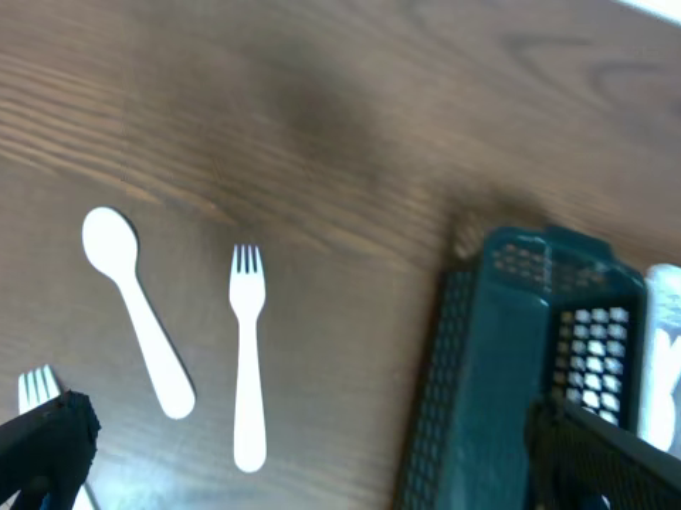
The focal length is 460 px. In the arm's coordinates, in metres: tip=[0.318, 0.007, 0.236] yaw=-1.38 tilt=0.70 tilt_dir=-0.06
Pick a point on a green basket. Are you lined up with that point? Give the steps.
Green basket: pixel (539, 330)
Going straight down, the gripper lands at: (230, 374)
Gap right in the image ≈ 0.253 m
Gap up in the image ≈ 0.037 m
Image right, in the arm's axes = (cos(yaw), sin(yaw)) = (cos(-1.38), sin(-1.38)) = (0.190, -0.982)
Image up, in the arm's axes = (-sin(yaw), cos(yaw)) = (0.982, 0.190)
Move = gap right · image right + gap up · image up = 0.253 · (0.190, -0.982) + 0.037 · (0.982, 0.190) = (0.084, -0.241) m
Goal = tip + move = (0.318, 0.007) + (0.084, -0.241) = (0.402, -0.234) m
Distance to move = √(0.084² + (-0.241)²) = 0.255 m
Lined up (within 0.02 m)? 0.255 ≥ 0.02, so no
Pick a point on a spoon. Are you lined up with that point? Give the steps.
Spoon: pixel (108, 234)
Going straight down, the gripper lands at: (230, 374)
Gap right in the image ≈ -0.093 m
Gap up in the image ≈ 0.097 m
Image right, in the arm's axes = (cos(yaw), sin(yaw)) = (cos(-1.38), sin(-1.38)) = (0.190, -0.982)
Image up, in the arm's axes = (-sin(yaw), cos(yaw)) = (0.982, 0.190)
Move = gap right · image right + gap up · image up = -0.093 · (0.190, -0.982) + 0.097 · (0.982, 0.190) = (0.078, 0.110) m
Goal = tip + move = (0.318, 0.007) + (0.078, 0.110) = (0.396, 0.117) m
Distance to move = √(0.078² + 0.110²) = 0.135 m
Lined up (within 0.02 m)? 0.135 ≥ 0.02, so no
